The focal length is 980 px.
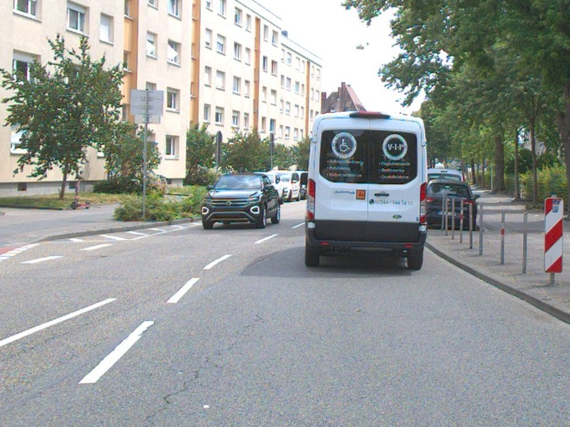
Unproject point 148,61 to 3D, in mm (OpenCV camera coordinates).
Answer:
(-7711, -8214, 56021)

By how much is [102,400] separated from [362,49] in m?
55.2

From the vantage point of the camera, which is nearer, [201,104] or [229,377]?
[229,377]

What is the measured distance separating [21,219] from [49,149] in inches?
354

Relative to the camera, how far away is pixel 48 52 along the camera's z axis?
44066 millimetres

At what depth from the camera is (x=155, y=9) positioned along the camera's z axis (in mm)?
56695

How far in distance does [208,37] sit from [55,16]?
32.4m

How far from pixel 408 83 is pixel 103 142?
38.4 m

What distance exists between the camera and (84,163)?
4006cm

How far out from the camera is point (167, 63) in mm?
59123

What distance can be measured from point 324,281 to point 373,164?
2.11 metres

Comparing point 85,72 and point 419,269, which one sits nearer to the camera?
point 419,269

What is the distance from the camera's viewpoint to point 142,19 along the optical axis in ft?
180

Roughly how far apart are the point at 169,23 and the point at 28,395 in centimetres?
5403

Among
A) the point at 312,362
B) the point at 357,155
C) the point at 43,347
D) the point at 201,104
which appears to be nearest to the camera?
the point at 312,362

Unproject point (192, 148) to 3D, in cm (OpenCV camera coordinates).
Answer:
(-620, -415, 6633)

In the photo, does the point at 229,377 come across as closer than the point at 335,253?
Yes

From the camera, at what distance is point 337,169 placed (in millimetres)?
15170

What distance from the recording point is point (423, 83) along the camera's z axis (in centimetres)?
7168

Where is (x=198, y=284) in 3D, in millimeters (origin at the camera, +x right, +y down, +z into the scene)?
(-1171, 929, 13584)

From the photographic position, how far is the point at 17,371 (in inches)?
305

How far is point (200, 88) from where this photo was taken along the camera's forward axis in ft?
244

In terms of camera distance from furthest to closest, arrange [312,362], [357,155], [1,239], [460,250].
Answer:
[1,239]
[460,250]
[357,155]
[312,362]
